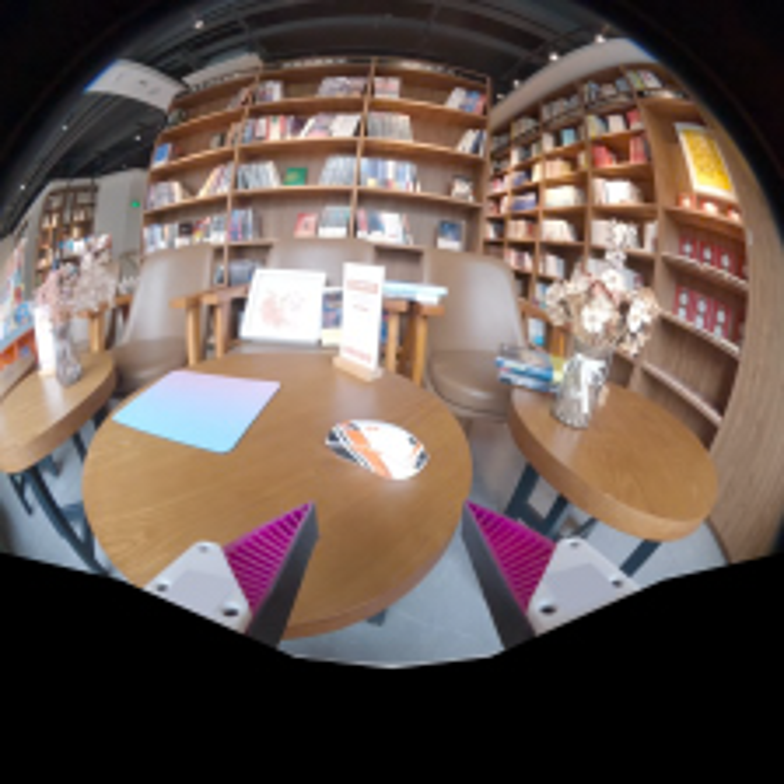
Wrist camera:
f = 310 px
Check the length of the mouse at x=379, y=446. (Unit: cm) 11 cm
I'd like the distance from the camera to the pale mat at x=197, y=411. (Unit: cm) 40 cm
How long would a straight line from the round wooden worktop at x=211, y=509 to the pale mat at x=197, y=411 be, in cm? 21 cm
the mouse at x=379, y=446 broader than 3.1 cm yes
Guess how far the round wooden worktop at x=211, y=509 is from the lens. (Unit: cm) 25 cm
